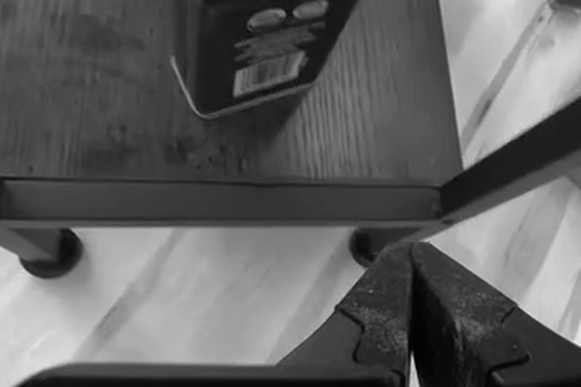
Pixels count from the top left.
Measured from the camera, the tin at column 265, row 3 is 0.158 metres away.
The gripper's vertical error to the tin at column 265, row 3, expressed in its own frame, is 0.051 metres up.
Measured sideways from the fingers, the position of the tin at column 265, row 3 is 0.038 metres to the left.
